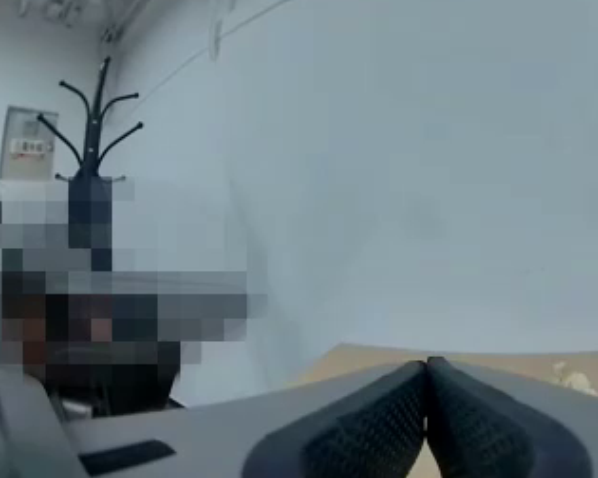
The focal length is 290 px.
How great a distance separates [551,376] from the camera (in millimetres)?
473

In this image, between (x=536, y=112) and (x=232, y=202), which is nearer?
(x=536, y=112)

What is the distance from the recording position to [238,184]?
54.11 inches

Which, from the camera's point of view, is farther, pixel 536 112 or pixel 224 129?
pixel 224 129

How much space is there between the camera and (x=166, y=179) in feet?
6.117

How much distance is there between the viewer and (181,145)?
173.5cm

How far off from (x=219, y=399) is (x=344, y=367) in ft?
3.840

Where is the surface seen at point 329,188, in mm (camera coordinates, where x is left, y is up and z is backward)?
(-102, 178, -1031)

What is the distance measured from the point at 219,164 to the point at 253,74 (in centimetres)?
45.2

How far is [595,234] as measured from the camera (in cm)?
47.3

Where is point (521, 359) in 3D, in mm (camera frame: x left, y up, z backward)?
(-566, -355, -595)

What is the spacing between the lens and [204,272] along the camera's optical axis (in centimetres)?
160.9

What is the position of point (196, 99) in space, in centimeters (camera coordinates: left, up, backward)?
(62.7, 76.5, -164.0)

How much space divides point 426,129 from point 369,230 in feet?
1.230

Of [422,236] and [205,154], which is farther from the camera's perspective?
[205,154]

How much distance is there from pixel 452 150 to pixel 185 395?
2.243m

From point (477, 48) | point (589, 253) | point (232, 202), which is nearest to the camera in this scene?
point (589, 253)

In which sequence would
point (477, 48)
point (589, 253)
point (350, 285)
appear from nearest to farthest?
point (589, 253) < point (477, 48) < point (350, 285)

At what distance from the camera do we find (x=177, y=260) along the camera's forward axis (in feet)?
5.919

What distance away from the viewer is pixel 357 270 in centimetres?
97.2

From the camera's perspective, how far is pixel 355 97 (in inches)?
37.06

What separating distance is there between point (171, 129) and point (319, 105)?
1179 mm

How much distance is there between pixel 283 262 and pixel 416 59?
2.943 ft
